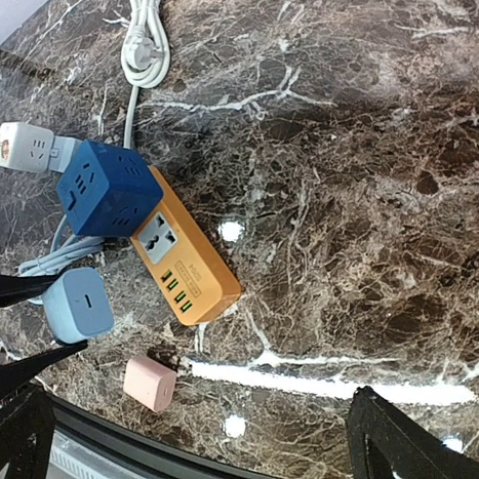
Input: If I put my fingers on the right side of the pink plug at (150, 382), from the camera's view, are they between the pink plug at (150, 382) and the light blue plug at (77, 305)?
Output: no
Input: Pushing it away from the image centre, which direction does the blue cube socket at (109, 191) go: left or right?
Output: left
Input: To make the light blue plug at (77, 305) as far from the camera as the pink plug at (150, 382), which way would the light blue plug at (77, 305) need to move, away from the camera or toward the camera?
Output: away from the camera
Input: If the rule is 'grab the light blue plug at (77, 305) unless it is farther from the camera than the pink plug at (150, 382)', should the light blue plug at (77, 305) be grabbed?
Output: yes
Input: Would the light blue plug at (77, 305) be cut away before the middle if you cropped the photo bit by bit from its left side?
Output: yes
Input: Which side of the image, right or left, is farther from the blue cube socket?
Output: right
